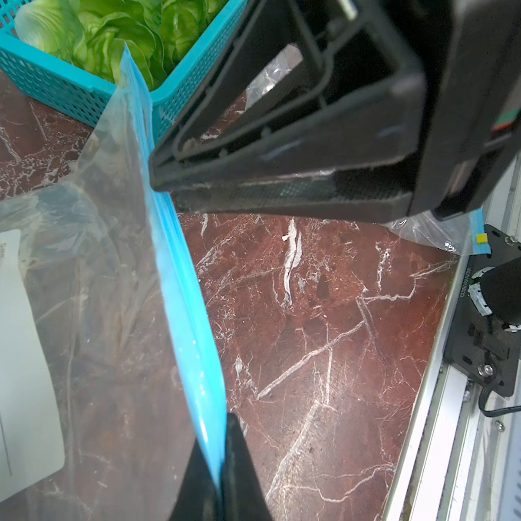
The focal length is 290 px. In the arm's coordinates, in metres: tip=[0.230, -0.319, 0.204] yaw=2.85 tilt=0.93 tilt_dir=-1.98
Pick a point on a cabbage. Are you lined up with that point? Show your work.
Cabbage: at (85, 31)
Going straight down, the gripper lands at: (187, 415)
Offset right in the picture ≈ -0.113 m
Offset up in the picture ≈ 0.297 m
Picture right, in the arm's axes = (cos(yaw), sin(yaw)) = (cos(2.85), sin(2.85)) = (-0.958, 0.287)
Picture up, in the arm's axes = (-sin(yaw), cos(yaw)) = (-0.287, -0.958)
Move = offset right * picture right + offset up * picture up = -0.113 * (-0.958, 0.287) + 0.297 * (-0.287, -0.958) = (0.023, -0.317) m
Goal = tip + move = (0.230, -0.319) + (0.023, -0.317) = (0.253, -0.636) m
Distance to move = sqrt(0.023^2 + (-0.317)^2) = 0.318 m
Lined up (within 0.02 m)? 0.318 >= 0.02, so no
